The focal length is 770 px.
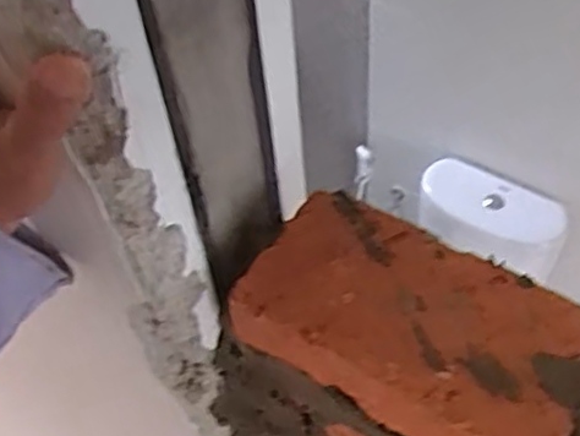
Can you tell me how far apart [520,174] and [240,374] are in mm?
1666

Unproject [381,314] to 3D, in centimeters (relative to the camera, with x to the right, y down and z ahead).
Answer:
(4.9, 5.2, 41.5)

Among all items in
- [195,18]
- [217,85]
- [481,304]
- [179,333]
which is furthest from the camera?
[179,333]

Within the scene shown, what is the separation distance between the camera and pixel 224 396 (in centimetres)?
52.6

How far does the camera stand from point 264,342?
442 mm

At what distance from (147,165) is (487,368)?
0.20m

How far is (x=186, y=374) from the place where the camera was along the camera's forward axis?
1.730 feet

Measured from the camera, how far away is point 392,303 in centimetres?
41.9

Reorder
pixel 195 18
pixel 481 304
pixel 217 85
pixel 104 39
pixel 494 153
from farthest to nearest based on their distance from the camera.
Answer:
pixel 494 153 > pixel 481 304 > pixel 217 85 > pixel 195 18 > pixel 104 39

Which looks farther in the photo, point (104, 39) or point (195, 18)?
point (195, 18)

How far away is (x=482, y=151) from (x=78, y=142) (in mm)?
1813

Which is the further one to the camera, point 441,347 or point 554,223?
point 554,223

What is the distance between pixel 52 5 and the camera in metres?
0.27

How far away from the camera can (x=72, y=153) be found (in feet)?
1.10

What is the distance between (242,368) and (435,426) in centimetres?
14.4

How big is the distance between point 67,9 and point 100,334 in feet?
4.13

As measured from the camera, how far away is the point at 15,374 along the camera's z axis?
5.117 ft

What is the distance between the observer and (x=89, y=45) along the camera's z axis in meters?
0.29

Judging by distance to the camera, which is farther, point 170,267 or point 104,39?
point 170,267

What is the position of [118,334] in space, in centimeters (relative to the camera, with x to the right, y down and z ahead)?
(-32.5, 22.1, 146.1)

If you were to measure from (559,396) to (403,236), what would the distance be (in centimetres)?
12.4

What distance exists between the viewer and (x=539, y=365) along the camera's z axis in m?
0.39

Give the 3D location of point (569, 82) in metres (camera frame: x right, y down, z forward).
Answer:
(0.693, -0.335, 1.895)
